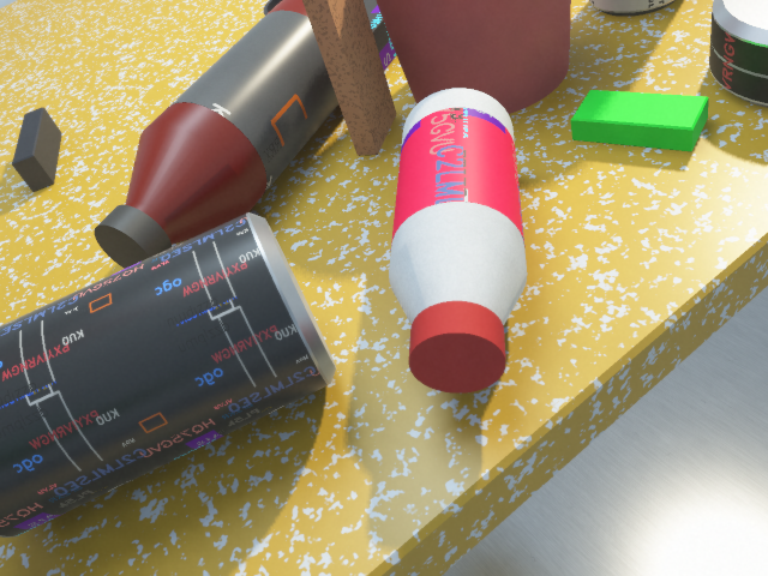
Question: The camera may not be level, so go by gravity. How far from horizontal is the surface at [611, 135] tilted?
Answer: 90°

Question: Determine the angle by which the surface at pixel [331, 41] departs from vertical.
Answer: 0°

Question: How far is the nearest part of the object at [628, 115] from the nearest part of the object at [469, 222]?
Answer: 0.031 m

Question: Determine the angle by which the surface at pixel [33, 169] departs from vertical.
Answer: 0°

